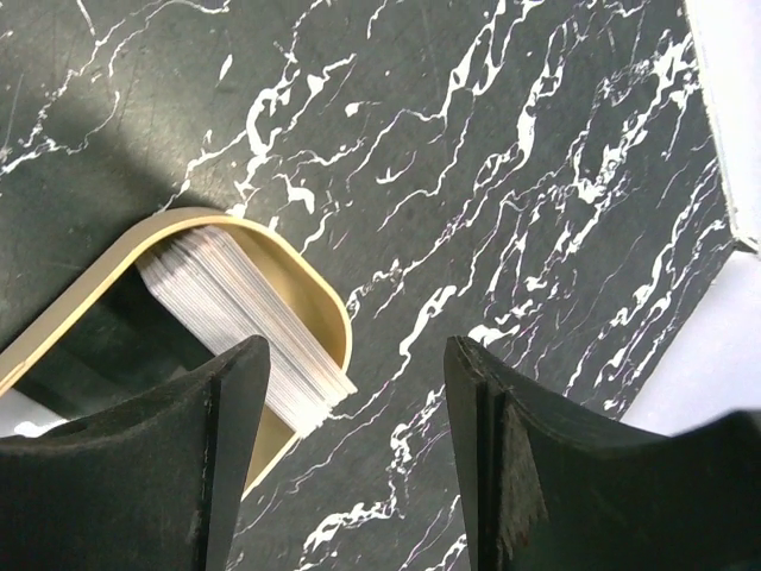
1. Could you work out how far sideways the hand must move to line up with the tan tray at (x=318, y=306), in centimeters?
1.8 cm to the left
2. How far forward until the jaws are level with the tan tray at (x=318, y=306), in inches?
approximately 1.6 in
